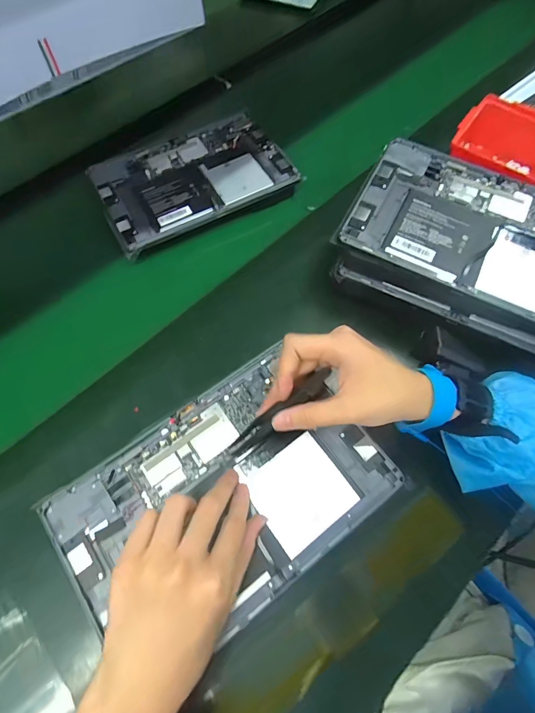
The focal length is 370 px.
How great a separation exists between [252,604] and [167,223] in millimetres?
430

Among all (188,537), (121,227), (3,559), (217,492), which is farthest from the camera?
(121,227)

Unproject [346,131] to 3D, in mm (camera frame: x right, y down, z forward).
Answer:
(115, -327, 532)

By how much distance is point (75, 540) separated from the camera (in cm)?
28.9

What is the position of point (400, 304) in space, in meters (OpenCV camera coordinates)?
(0.141, -0.055, 0.386)

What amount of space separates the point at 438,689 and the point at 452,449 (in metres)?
0.240

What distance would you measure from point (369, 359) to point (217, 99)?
2.008 ft

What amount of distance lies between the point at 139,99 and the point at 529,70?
37.48 inches

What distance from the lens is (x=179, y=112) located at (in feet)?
2.098

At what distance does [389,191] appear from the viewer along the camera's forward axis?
401 mm

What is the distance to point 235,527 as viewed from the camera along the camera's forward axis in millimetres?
261

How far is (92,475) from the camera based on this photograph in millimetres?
306

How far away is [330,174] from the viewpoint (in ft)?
1.779

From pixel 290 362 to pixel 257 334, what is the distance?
16.7 centimetres

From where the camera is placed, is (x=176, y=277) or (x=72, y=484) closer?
(x=72, y=484)

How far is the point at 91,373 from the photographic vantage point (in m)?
0.520

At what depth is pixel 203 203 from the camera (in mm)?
486

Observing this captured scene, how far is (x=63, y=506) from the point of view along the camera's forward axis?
0.973 feet

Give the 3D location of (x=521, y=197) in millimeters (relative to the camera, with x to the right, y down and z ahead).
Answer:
(275, -172, 396)

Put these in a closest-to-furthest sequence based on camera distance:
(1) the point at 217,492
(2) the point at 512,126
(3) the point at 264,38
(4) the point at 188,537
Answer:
1. (4) the point at 188,537
2. (1) the point at 217,492
3. (2) the point at 512,126
4. (3) the point at 264,38

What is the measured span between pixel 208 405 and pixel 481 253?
0.991ft

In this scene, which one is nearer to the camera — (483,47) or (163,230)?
(163,230)

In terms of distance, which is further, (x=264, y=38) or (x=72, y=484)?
(x=264, y=38)
